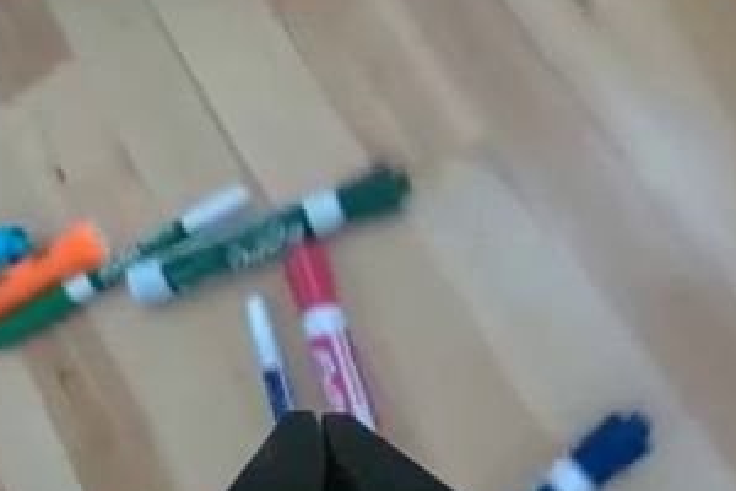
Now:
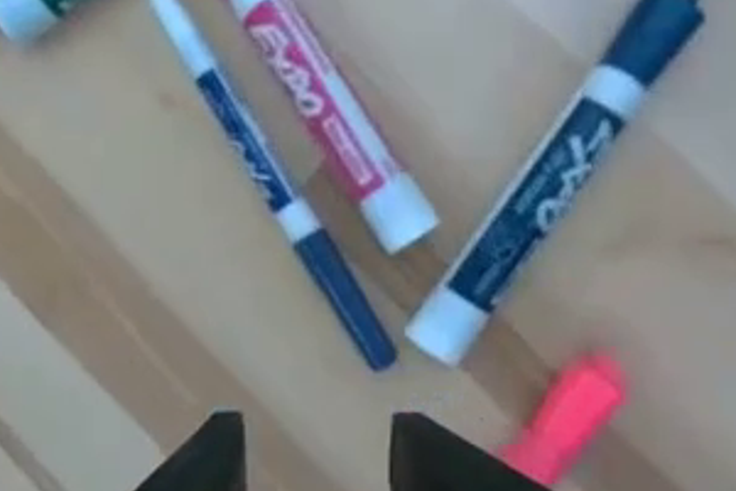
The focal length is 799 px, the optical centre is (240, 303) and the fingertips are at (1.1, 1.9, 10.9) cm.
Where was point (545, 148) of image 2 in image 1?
out of view
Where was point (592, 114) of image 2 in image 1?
out of view
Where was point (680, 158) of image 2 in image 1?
out of view
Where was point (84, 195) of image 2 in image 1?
[155, 427]
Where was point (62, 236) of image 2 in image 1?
[129, 452]
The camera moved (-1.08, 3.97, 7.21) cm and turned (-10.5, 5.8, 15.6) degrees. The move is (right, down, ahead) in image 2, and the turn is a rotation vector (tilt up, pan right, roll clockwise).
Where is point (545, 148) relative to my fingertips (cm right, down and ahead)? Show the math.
Match in image 1: out of view, so can't triangulate
Depth by eye ≈ 22.0 cm
Right of the camera = (x - centre x) * depth / focal length = (545 - 240) * 22.0 / 799 = 8.4 cm
Down from the camera = (y - centre y) * depth / focal length = (148 - 303) * 22.0 / 799 = -4.3 cm
Offset = (right, down, depth) - fingertips = (8.4, -4.3, 22.0) - (1.1, 1.9, 10.9) = (7.3, -6.2, 11.1) cm
Between the fingers? no
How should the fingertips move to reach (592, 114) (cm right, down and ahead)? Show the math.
Match in image 1: out of view, so can't triangulate
Depth by eye ≈ 21.5 cm
Right of the camera = (x - centre x) * depth / focal length = (592 - 240) * 21.5 / 799 = 9.5 cm
Down from the camera = (y - centre y) * depth / focal length = (114 - 303) * 21.5 / 799 = -5.1 cm
Offset = (right, down, depth) - fingertips = (9.5, -5.1, 21.5) - (1.1, 1.9, 10.9) = (8.4, -7.0, 10.6) cm
Between the fingers? no
